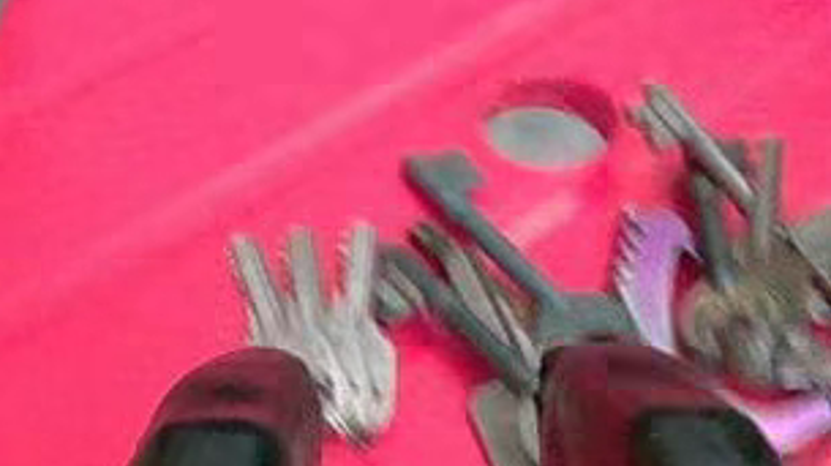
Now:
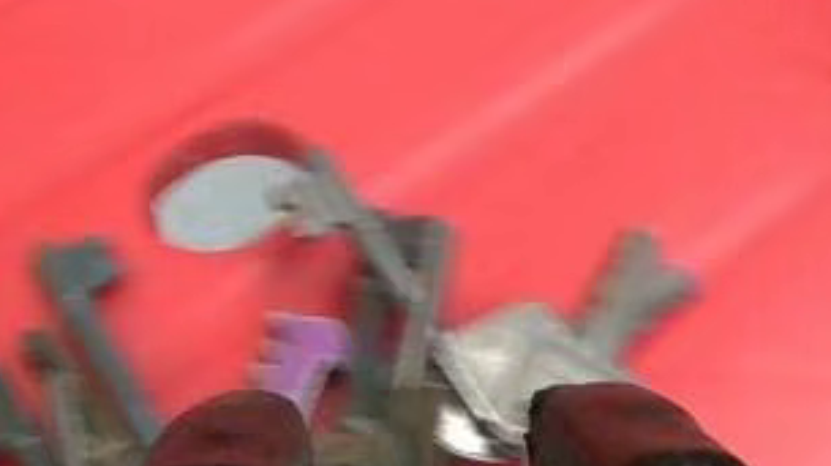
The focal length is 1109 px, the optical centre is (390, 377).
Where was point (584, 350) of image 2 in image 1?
out of view
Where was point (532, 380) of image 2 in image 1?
out of view
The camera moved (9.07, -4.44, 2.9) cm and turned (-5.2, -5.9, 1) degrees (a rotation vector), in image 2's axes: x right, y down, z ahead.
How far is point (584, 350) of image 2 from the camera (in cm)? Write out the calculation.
Match in image 1: out of view, so can't triangulate
Estimated depth ≈ 18.2 cm
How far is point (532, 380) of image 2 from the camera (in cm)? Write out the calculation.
Match in image 1: out of view, so can't triangulate
Estimated depth ≈ 17.7 cm
